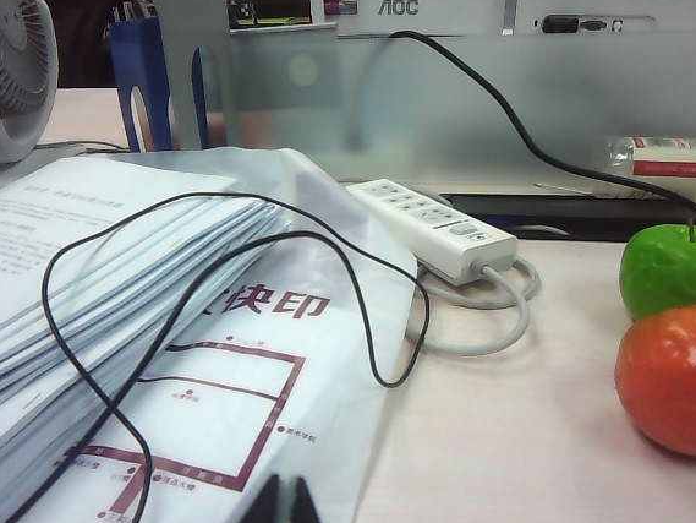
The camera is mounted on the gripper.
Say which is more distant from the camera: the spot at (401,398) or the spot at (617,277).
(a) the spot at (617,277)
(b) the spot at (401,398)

a

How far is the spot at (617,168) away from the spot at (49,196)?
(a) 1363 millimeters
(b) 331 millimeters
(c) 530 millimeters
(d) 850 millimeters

c

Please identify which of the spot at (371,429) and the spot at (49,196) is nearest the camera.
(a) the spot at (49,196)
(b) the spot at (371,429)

b

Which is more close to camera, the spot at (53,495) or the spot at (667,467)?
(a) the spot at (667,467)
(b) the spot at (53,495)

b

